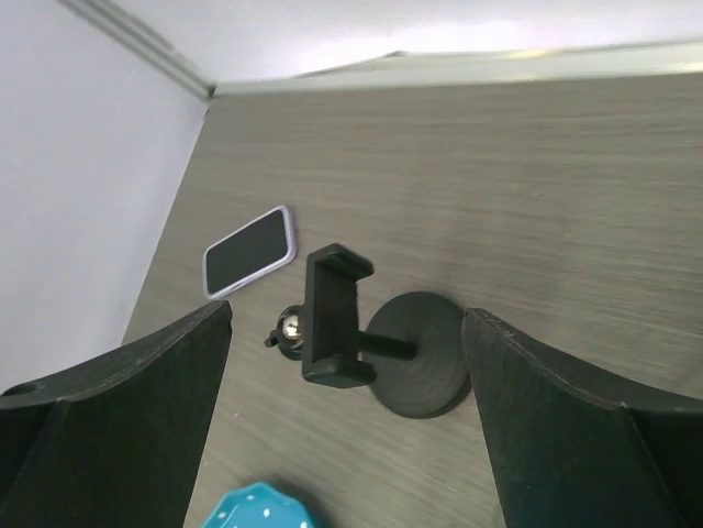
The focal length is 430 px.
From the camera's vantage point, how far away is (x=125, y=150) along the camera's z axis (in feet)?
2.249

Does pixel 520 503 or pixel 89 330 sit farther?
pixel 89 330

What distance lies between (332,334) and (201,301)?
0.402 m

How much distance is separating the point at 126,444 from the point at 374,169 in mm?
427

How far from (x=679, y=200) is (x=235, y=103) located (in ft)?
1.928

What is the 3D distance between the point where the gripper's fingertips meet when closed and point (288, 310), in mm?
114

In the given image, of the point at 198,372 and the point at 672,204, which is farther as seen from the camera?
the point at 672,204

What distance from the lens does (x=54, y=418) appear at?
62 millimetres

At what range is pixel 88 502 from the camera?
73 millimetres

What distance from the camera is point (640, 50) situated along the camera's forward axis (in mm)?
369

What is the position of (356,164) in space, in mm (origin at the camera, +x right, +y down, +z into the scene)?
(4, -114, 497)

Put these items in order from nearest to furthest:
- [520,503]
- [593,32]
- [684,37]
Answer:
[520,503]
[684,37]
[593,32]

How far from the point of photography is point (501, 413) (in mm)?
110

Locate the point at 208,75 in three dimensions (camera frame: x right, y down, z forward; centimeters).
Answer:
(-25.1, -32.5, 74.0)

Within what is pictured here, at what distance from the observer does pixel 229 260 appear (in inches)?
21.98

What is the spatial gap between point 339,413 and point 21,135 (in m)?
0.563

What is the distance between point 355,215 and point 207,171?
305 millimetres

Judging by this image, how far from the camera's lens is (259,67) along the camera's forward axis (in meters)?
0.661

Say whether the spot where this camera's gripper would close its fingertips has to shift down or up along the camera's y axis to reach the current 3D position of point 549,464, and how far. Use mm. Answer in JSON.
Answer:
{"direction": "down", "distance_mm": 21}

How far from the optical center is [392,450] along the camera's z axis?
0.383m

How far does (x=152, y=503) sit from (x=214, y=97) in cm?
72.0

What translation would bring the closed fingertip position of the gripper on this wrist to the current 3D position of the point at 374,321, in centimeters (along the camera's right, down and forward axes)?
(2.3, 3.8, 26.3)

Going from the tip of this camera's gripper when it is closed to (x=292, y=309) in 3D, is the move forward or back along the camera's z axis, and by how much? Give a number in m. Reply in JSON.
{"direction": "forward", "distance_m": 0.106}

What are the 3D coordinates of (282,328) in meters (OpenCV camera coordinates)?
(-0.042, 0.039, 0.258)

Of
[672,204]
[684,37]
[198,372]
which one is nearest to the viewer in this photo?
[198,372]

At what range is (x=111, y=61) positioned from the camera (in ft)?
2.114

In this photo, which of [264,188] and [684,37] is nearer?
[684,37]
